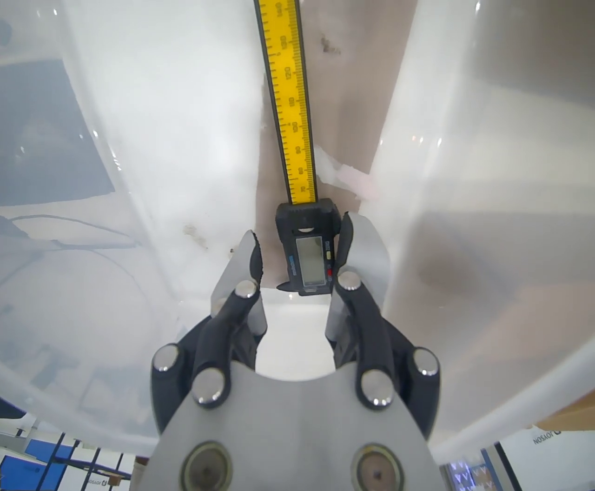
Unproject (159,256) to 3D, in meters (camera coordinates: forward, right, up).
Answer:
(0.153, -0.097, -0.013)

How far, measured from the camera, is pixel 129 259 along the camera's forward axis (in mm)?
144

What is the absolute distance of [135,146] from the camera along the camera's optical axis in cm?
11.0

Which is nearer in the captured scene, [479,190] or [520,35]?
[520,35]

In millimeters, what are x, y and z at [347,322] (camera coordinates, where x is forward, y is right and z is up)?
(77, 18, -30)

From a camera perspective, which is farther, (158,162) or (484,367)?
(158,162)

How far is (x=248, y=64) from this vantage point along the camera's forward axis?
0.297 feet

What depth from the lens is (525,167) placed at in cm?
11.4

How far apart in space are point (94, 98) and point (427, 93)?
15.4 centimetres

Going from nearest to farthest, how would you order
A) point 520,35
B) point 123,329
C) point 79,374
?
point 520,35 → point 79,374 → point 123,329

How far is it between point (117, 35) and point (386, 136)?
12.6cm

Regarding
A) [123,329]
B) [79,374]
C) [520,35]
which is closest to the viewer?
[520,35]

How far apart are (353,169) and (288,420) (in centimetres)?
10.8

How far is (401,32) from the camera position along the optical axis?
83mm

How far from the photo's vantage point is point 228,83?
9.4 centimetres

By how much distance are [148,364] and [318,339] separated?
0.142 m

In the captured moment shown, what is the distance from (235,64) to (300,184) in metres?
0.058

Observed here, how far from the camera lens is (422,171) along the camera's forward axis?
0.117m

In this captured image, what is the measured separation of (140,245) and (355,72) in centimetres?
16.0

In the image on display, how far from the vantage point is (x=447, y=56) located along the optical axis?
8.7 centimetres

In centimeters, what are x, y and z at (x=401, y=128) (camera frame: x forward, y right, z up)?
(10.5, 5.0, 5.2)

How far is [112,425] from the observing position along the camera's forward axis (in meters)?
0.114

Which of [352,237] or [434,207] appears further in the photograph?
[434,207]
